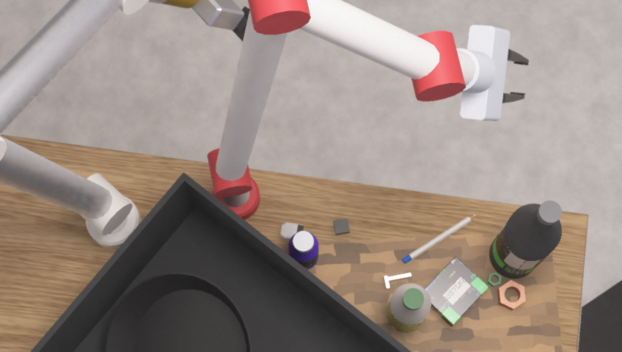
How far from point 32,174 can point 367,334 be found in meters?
0.585

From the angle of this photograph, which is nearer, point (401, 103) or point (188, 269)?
point (188, 269)

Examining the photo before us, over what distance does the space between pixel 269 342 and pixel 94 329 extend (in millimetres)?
269

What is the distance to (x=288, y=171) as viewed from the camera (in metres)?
2.815

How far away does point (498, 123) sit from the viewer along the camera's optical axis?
284.4cm

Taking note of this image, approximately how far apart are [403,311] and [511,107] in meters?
1.247

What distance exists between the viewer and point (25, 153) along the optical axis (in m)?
1.360

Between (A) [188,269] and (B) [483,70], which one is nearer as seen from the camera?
(B) [483,70]

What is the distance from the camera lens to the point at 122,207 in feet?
5.636

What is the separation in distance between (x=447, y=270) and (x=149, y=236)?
17.81 inches

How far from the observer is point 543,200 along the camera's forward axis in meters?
2.796

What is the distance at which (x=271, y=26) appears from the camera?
1.141 m

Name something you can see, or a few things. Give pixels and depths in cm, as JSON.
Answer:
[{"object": "box", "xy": [455, 291], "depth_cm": 181.6}]

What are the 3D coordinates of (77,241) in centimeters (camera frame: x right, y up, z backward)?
(-36.5, -10.2, -186.7)

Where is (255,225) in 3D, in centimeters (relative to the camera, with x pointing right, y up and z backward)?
(-8.7, -7.8, -187.2)

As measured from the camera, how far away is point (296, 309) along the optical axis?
6.021ft

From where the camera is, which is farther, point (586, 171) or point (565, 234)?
point (586, 171)

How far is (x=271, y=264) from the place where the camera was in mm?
1819
